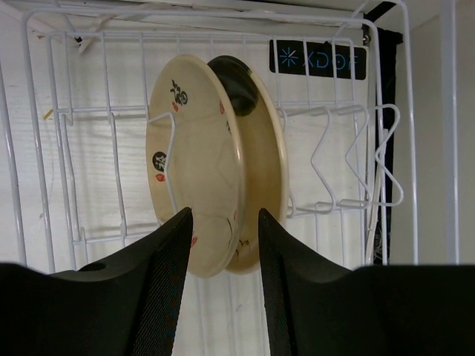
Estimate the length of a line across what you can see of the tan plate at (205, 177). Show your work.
Actual span ≈ 14.0 cm
Edges: (185, 55), (205, 276)
Span in pixels = sqrt((205 - 185)^2 + (276 - 55)^2) = 222 px
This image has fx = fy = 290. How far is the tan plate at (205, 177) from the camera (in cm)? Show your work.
Distance from the camera = focal length * actual span / span in pixels = 290 * 14.0 / 222 = 18.3 cm
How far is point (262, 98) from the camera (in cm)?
15.4
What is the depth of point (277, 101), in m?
0.292
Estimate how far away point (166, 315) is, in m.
0.094
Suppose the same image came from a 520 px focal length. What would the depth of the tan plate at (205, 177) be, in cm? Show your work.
Distance from the camera = focal length * actual span / span in pixels = 520 * 14.0 / 222 = 32.8 cm
